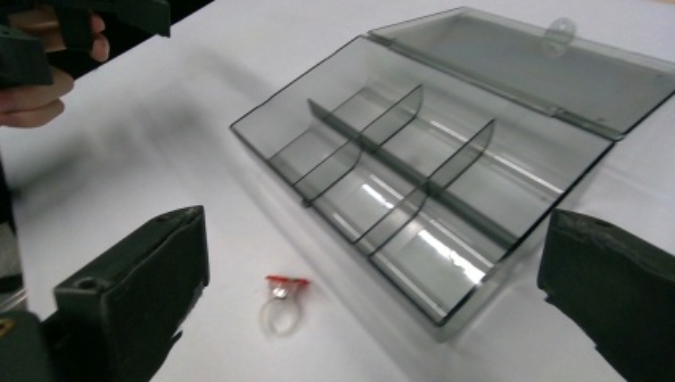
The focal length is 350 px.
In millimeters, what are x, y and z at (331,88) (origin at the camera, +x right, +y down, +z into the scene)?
(-4, -81, 272)

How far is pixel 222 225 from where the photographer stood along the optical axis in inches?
9.71

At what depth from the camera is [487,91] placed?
205mm

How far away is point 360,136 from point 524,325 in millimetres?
143

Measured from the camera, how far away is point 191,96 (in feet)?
1.177

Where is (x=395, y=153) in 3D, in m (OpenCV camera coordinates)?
(0.041, -0.026, 0.245)

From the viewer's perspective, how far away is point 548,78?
250mm

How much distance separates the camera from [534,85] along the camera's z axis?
25.0 cm

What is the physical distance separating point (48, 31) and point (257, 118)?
165mm

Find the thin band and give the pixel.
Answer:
[279,315]

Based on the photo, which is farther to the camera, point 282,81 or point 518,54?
point 282,81

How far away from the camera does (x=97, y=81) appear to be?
43.3 centimetres

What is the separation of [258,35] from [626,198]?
37.5cm

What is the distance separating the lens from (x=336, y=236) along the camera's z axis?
218mm

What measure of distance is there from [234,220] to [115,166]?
6.26 inches

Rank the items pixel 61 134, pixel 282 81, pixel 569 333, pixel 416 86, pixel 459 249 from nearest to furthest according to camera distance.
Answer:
pixel 569 333 → pixel 459 249 → pixel 416 86 → pixel 282 81 → pixel 61 134

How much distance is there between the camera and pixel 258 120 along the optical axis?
24.5cm

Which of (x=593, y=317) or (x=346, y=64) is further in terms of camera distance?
(x=346, y=64)
